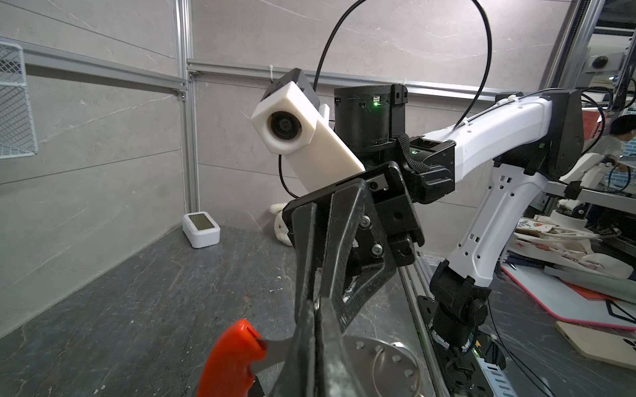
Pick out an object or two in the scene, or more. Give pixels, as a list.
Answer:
- red segment [234,357]

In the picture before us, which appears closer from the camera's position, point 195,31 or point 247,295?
point 247,295

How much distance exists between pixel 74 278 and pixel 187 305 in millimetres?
254

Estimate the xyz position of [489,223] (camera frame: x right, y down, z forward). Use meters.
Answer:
(0.287, 0.056, 0.371)

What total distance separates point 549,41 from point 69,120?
3.583 feet

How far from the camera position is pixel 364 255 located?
15.2cm

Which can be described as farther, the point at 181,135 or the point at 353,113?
the point at 181,135

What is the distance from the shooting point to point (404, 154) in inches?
9.45

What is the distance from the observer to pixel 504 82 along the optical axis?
1.939ft

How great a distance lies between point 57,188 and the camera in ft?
1.406

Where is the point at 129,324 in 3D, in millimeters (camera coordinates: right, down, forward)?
(-342, 232, 404)

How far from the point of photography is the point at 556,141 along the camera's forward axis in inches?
12.34

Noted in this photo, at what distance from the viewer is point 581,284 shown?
646mm

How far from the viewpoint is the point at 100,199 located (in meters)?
0.508

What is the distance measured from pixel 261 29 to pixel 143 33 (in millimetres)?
294

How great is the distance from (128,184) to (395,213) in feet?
2.225

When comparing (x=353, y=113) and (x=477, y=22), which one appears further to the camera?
(x=477, y=22)

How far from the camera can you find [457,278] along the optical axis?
0.400 meters
